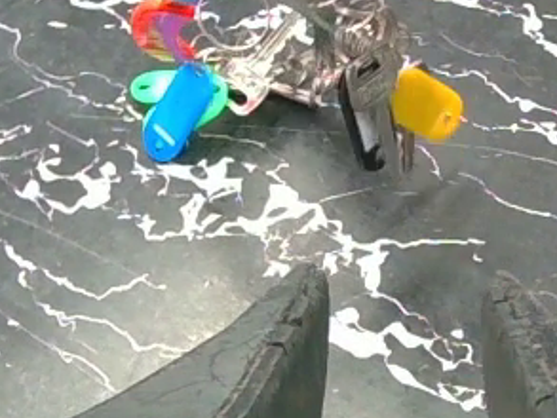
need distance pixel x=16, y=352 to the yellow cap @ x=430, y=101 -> approximately 18.6 centimetres
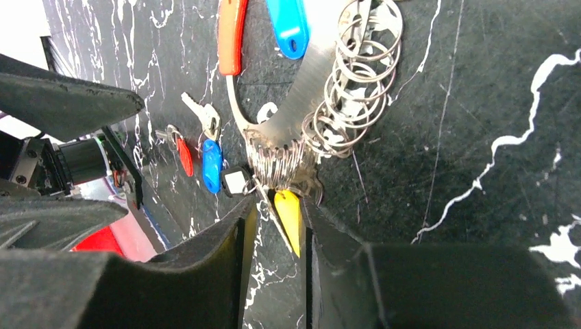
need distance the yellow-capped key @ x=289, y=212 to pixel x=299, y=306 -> approximately 7.7 centimetres
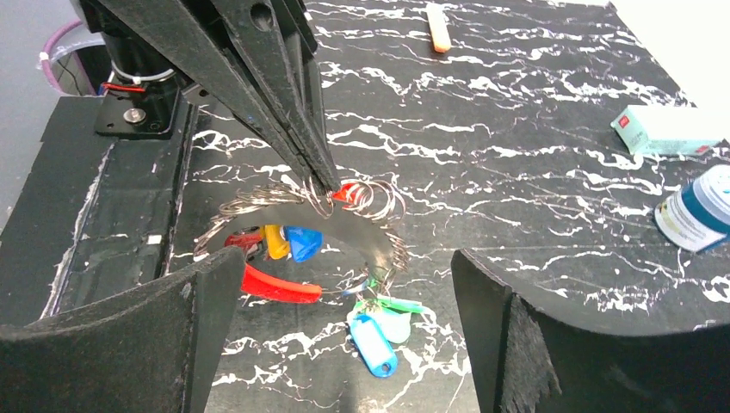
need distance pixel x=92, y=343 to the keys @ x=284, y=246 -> approximately 13.2 centimetres
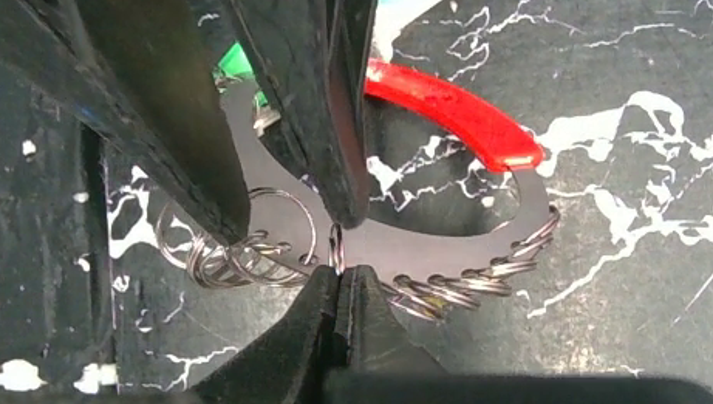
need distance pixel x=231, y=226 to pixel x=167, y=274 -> approximately 12.6 centimetres
